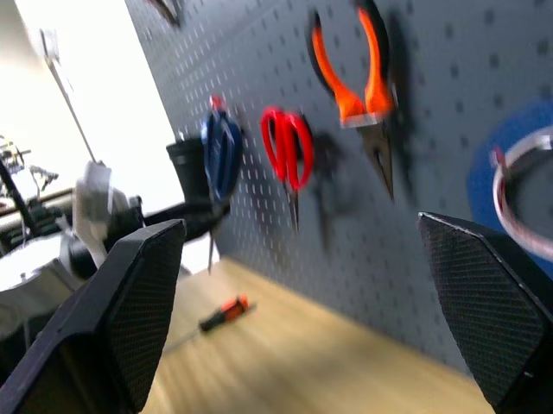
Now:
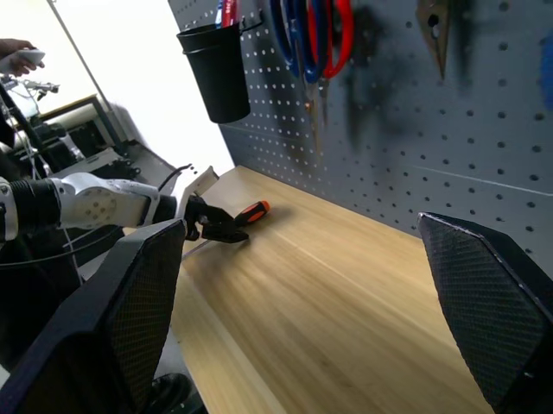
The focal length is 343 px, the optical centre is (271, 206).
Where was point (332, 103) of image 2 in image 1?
[303, 209]
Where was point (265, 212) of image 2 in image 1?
[243, 309]
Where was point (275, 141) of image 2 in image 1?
[255, 239]
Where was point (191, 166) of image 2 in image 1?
hidden
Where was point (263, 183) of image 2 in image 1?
[244, 278]
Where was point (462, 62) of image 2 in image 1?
[408, 185]
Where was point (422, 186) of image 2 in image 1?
[389, 292]
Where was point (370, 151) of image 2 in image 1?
[340, 255]
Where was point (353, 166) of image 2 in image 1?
[326, 268]
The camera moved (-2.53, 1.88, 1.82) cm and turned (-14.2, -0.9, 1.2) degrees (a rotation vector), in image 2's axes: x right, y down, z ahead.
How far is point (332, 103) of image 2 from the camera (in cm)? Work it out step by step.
Match in image 1: (303, 209)
Lens distortion: small
Corrected for the turn = (303, 209) rotated by (14.2, 0.9, -1.2) degrees = (309, 122)
Parallax in x = 309 - 332 = -23 px
Pixels from centre = 309 - 271 = 38 px
Depth = (focal length · move right - pixels from centre · move ahead) / parallax = (343 · (-2.53) - 38 · 1.82) / (-23) = (-867.79 - 69.16) / (-23) = -936.95 / (-23) = 40.7 cm
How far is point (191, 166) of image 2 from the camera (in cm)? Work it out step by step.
Match in image 1: hidden, so can't triangulate
Depth by eye ≈ 48.9 cm
